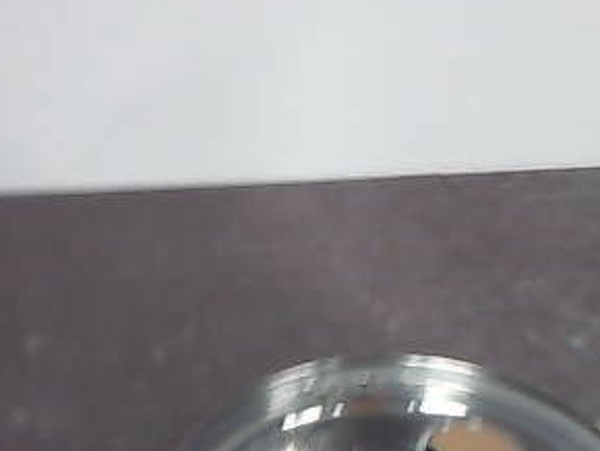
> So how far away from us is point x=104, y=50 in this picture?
0.807 m
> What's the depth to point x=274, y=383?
0.451 m
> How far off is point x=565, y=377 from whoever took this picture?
0.713 m
